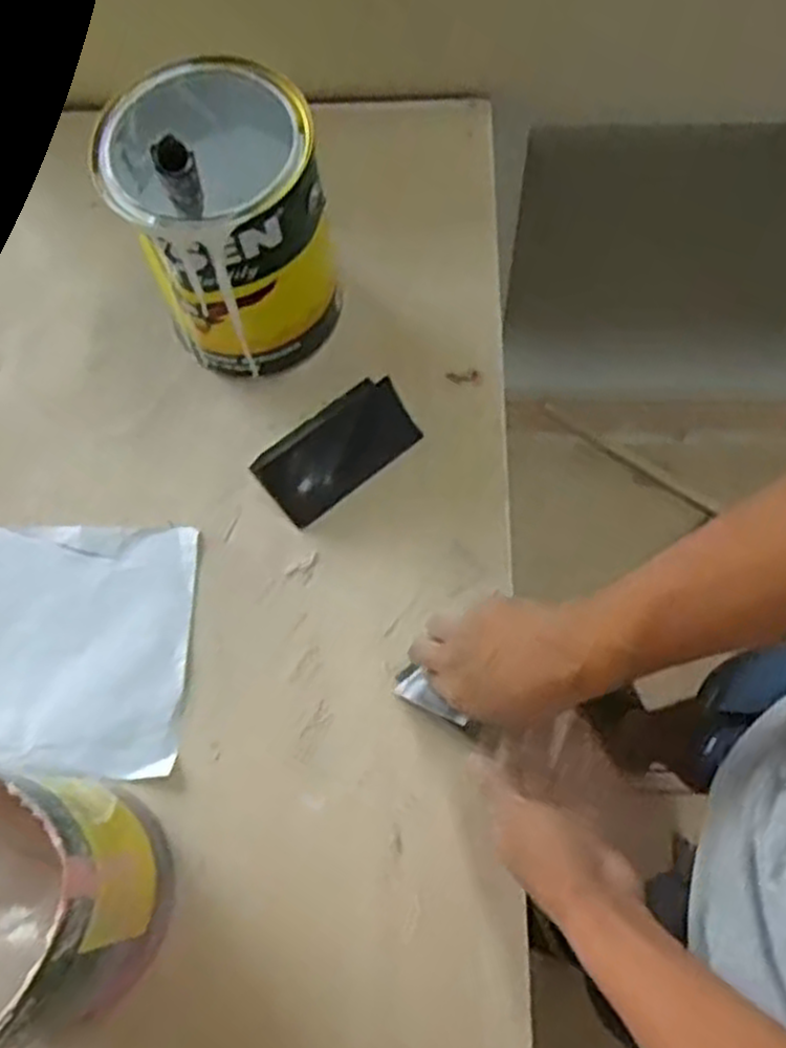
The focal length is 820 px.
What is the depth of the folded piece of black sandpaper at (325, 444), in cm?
71.3
